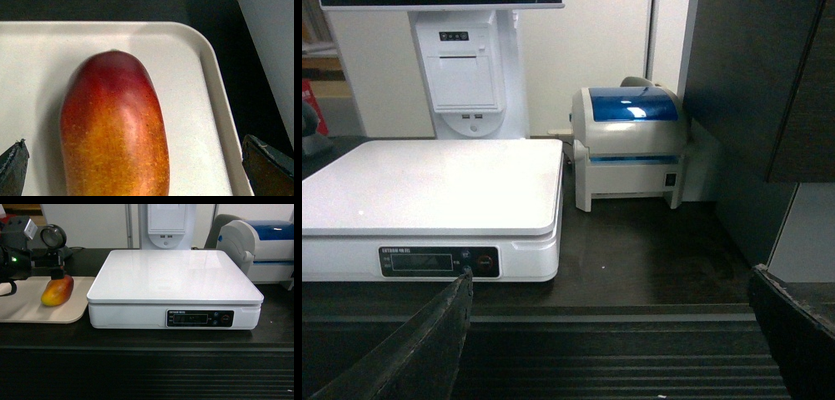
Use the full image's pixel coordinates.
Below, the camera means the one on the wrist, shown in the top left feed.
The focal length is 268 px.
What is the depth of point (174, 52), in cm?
22.1
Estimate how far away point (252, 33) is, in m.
0.206
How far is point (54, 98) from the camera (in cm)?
19.8
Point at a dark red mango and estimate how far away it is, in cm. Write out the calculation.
Pixel: (115, 145)
Edges: (61, 151), (166, 141)
Apparent span = √((166 − 61)² + (151 − 141)²) = 105 px
Actual span ≈ 5.5 cm
Depth = focal length × actual span / apparent span = 268 × 5.5 / 105 = 14.0 cm
